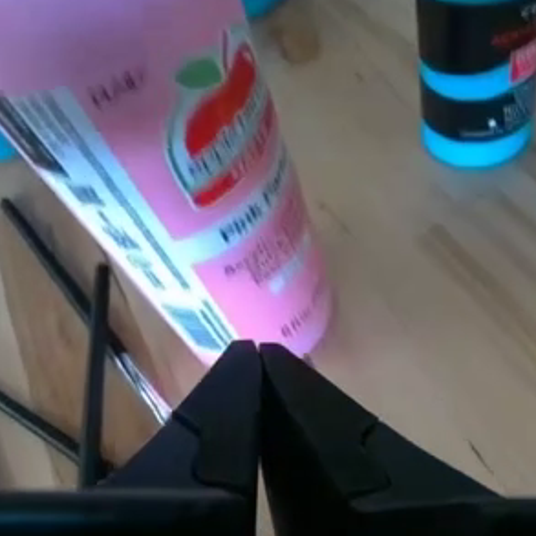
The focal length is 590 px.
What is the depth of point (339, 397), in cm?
8.2
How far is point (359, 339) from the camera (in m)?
0.175
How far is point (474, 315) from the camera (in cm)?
16.8
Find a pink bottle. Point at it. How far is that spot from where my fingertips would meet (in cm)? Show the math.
Where the fingertips would meet: at (260, 381), depth ≈ 11.0 cm
Pink bottle: at (163, 145), depth ≈ 9.8 cm
Ahead = object depth − fingertip depth = 9.8 − 11.0 = -1.2 cm
Right of the fingertips ≈ -1.7 cm
Down from the fingertips ≈ -4.1 cm
Total distance = √(ahead² + right² + down²) = √((-1.2)² + (-1.7)² + (-4.1)²) = 4.6 cm
